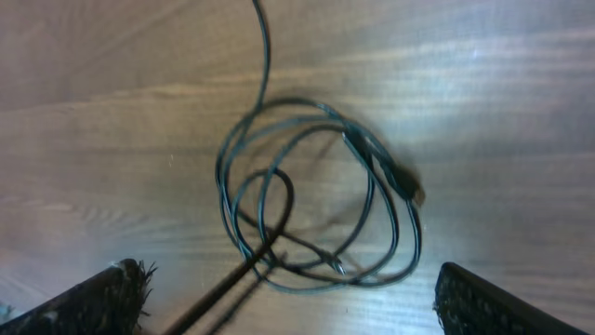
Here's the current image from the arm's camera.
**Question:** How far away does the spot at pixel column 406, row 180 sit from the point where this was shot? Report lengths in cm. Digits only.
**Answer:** 24.5

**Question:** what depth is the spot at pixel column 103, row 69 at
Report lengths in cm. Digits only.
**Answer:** 39.9

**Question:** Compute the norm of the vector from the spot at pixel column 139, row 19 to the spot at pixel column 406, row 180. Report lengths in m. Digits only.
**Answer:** 0.349

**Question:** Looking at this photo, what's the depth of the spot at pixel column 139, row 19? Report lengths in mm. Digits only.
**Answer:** 354

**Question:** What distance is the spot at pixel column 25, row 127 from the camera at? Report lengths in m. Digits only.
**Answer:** 0.521

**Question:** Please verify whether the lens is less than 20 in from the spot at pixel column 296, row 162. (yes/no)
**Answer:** Yes.

